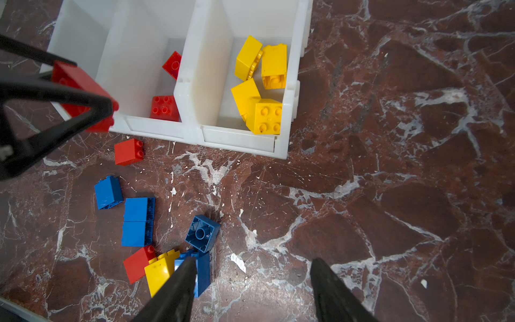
Question: If I poke the blue lego at x=108, y=190 on its left side, will it slide toward the centre of the photo? Format: JSON
Answer: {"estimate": "yes"}

Question: Pushing the blue lego at x=108, y=190 away from the yellow square plastic brick at x=251, y=52: right or left, camera view? Format: JSON
Answer: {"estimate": "left"}

